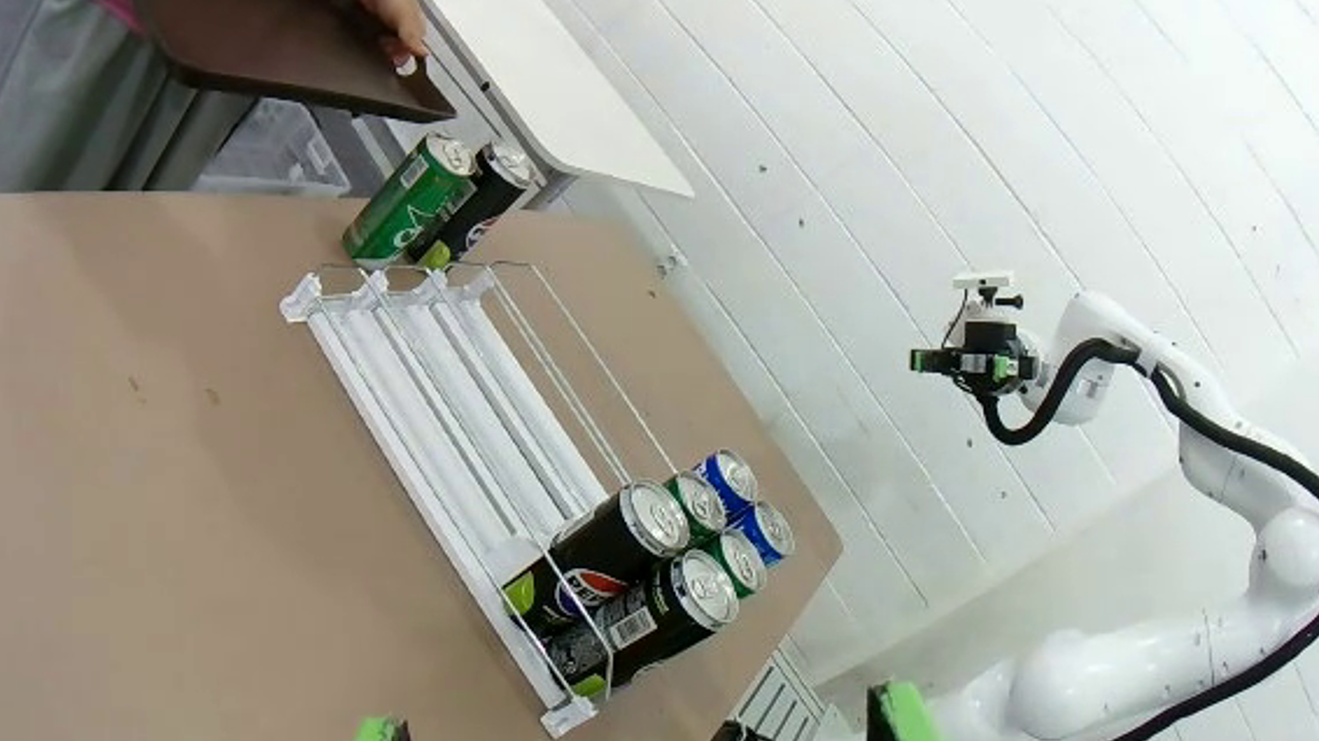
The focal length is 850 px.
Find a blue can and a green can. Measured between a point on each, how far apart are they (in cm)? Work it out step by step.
Blue can: at (765, 527), depth ≈ 67.1 cm
Green can: at (427, 185), depth ≈ 64.1 cm
Difference across the image ≈ 38.8 cm
Depth difference = 67.1 - 64.1 = 3.0 cm
Total distance = √(difference across the image² + depth difference²) = √(38.8² + 3.0²) = 38.9 cm
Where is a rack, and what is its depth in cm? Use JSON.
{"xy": [448, 394], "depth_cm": 67.8}
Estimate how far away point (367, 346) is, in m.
0.63
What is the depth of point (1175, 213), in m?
1.71
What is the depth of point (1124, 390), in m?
1.82
